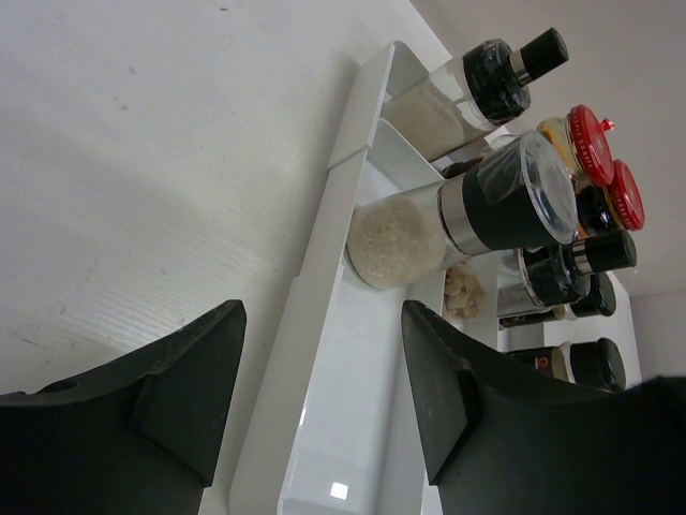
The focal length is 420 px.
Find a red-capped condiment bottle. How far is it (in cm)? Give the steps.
Pixel: (577, 134)
Edge pixels: (568, 114), (610, 183)
Apparent span = sqrt((610 - 568)^2 + (183 - 114)^2) = 81 px
Actual span ≈ 6.2 cm
Depth = focal length * actual span / apparent span = 420 * 6.2 / 81 = 32.1 cm
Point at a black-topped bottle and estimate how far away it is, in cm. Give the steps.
Pixel: (477, 91)
Edge pixels: (461, 58), (499, 125)
Apparent span = sqrt((499 - 461)^2 + (125 - 58)^2) = 77 px
Actual span ≈ 5.5 cm
Depth = focal length * actual span / apparent span = 420 * 5.5 / 77 = 30.0 cm
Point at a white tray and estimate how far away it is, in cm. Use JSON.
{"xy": [332, 445], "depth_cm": 24.5}
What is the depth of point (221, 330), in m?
0.123
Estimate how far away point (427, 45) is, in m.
0.476
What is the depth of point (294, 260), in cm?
26.3
